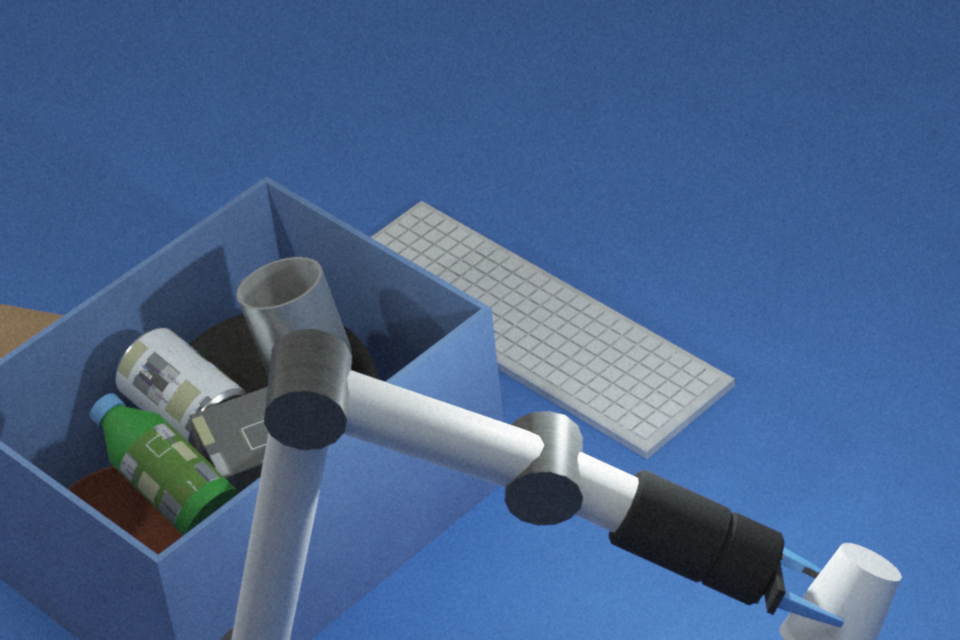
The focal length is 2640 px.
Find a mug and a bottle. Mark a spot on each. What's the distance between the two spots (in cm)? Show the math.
Mug: at (287, 303), depth ≈ 236.8 cm
Bottle: at (161, 463), depth ≈ 227.3 cm
Difference in the image plane ≈ 17.2 cm
Depth difference = 236.8 − 227.3 = 9.5 cm
Straight-line distance = √(difference in the image plane² + depth difference²) = √(17.2² + 9.5²) = 19.6 cm
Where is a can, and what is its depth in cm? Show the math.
Location: (172, 379)
Opposite edges: (153, 411), (200, 354)
Size in the image = √((200 − 153)² + (411 − 354)²) = 74 px
Actual size ≈ 6.8 cm
Distance from the camera = focal length × actual size / size in the image = 2640 × 6.8 / 74 = 242.6 cm
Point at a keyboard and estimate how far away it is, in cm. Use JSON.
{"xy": [565, 336], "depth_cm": 263.7}
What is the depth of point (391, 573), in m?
2.442
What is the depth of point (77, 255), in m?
2.818
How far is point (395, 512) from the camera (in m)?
2.403
